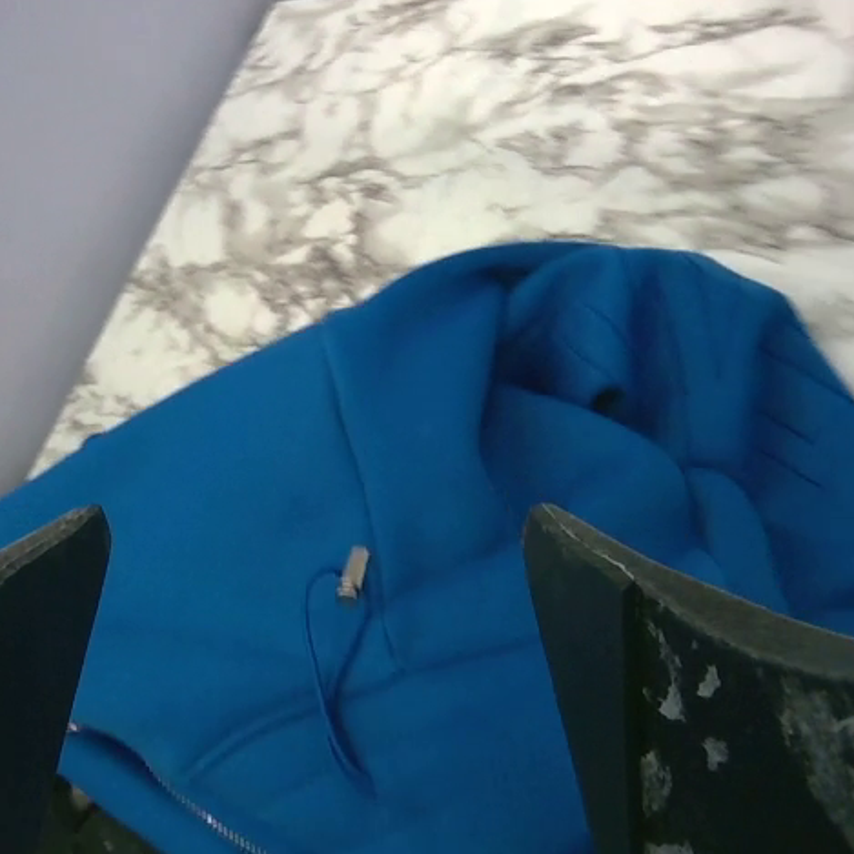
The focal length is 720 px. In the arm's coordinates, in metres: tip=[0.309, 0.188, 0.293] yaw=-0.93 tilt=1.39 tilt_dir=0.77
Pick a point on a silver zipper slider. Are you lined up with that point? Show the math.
Silver zipper slider: pixel (357, 561)
Where the gripper would land if it went straight down: (663, 676)
Gap right in the image ~ -0.055 m
Gap up in the image ~ 0.025 m
Image right, in the arm's axes = (cos(yaw), sin(yaw)) = (cos(-0.93), sin(-0.93)) = (0.598, -0.802)
Image up, in the arm's axes = (-sin(yaw), cos(yaw)) = (0.802, 0.598)
Move = gap right * image right + gap up * image up = -0.055 * (0.598, -0.802) + 0.025 * (0.802, 0.598) = (-0.013, 0.059) m
Target = tip + move = (0.309, 0.188) + (-0.013, 0.059) = (0.296, 0.247) m
Distance to move = sqrt((-0.013)**2 + 0.059**2) = 0.060 m
Lined up (within 0.02 m)? 0.060 >= 0.02, so no
